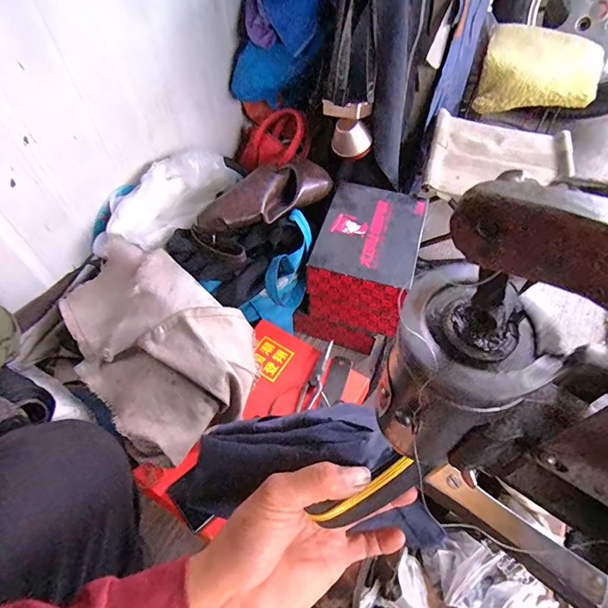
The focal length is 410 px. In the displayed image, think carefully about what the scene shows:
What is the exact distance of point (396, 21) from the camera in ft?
1.923

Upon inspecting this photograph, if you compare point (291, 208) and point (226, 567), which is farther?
point (291, 208)

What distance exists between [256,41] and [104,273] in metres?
0.484

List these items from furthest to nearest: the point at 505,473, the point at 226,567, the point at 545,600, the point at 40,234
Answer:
the point at 40,234 > the point at 545,600 > the point at 226,567 > the point at 505,473

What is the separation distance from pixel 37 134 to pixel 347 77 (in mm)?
437

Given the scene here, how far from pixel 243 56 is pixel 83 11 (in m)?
0.332

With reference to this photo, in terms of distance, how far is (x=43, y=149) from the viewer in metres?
0.541

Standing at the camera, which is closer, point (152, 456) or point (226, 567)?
point (226, 567)

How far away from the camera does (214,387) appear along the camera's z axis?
0.543 meters

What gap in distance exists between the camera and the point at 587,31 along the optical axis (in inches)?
37.01

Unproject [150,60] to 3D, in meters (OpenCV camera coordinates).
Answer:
(-0.228, -0.361, 0.603)

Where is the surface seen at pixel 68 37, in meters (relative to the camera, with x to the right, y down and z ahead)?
(-0.280, -0.318, 0.484)

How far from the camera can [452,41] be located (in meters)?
0.658

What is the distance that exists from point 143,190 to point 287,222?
248 millimetres

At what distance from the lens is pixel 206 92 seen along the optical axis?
0.725 metres

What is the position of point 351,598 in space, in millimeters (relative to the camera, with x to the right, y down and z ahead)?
(60, 376, 519)

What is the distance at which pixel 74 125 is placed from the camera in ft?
1.852

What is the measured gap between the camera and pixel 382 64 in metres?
0.626

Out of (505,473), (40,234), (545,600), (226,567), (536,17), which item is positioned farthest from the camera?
(536,17)

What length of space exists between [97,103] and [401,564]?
0.750 metres

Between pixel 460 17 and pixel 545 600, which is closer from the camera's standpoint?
pixel 545 600

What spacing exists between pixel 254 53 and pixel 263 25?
0.056m

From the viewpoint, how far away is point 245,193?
61.8 centimetres
